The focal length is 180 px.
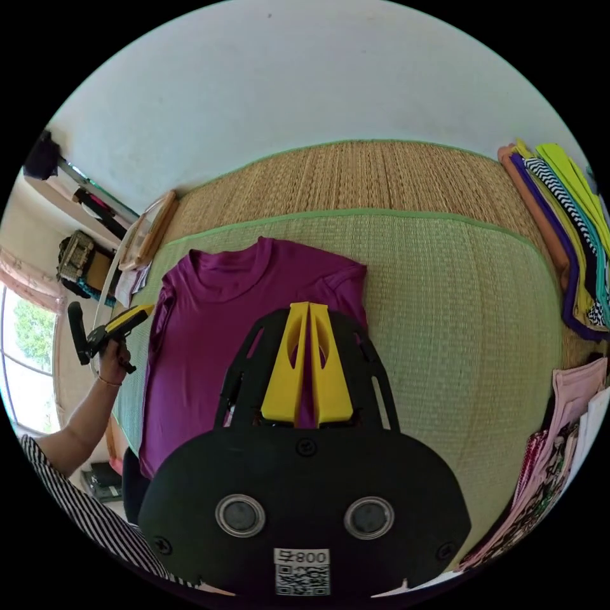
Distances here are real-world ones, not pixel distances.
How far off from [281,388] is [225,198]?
48.0 cm

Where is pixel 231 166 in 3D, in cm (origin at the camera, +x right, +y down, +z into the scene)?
(-22.5, -42.5, 40.5)

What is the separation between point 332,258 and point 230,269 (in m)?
0.173

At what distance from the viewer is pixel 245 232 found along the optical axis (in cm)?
30.6

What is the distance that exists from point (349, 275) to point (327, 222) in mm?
101

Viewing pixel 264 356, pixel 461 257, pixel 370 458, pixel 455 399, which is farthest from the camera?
pixel 461 257

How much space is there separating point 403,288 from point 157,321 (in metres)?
0.490

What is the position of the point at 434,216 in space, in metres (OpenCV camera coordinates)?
(0.184, -0.132, 0.196)

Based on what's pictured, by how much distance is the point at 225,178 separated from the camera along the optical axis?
41.6 cm

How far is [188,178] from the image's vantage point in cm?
43.7

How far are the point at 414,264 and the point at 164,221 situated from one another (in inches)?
28.43

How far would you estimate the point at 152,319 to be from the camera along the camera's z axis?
0.359 meters

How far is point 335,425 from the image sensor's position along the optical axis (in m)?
0.058

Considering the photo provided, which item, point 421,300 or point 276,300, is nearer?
point 421,300

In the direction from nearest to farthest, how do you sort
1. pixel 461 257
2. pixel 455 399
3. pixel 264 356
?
pixel 264 356 < pixel 455 399 < pixel 461 257

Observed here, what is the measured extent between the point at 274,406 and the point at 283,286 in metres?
0.196

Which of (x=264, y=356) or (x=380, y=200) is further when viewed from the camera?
(x=380, y=200)

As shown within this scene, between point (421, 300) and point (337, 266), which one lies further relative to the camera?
point (337, 266)

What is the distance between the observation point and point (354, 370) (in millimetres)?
75

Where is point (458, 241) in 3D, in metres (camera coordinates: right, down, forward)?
(0.204, -0.090, 0.177)

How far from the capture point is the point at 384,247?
0.213 metres

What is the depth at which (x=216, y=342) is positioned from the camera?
261mm

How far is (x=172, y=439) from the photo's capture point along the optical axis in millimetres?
241
